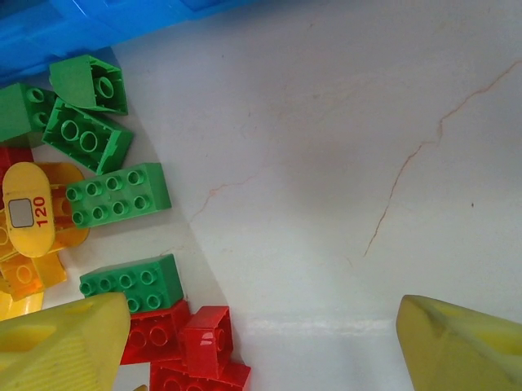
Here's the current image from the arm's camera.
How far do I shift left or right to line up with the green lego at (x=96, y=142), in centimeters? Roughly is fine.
Left by 11 cm
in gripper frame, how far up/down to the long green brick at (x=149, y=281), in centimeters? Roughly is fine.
Down by 7 cm
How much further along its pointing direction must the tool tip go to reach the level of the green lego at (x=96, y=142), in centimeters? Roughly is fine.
12 cm
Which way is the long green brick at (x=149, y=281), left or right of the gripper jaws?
Left
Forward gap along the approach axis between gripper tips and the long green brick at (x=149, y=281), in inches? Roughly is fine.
3 in
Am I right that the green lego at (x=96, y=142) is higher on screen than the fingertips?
Yes
